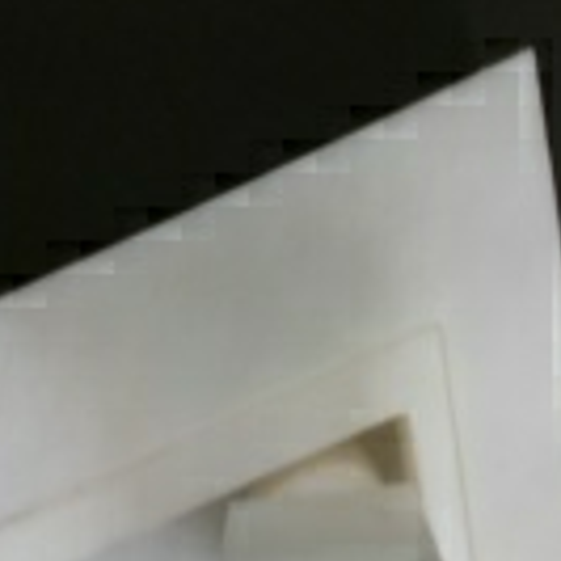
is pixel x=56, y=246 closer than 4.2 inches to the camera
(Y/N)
N
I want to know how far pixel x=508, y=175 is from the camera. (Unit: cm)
I'd estimate 10.9 centimeters.
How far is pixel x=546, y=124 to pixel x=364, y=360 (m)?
approx 0.053 meters
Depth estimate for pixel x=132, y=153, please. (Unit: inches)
Its depth is about 5.4 inches.
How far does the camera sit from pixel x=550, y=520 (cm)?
It's 11.2 centimeters away.
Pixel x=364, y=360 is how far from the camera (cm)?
I'd estimate 11.1 centimeters.
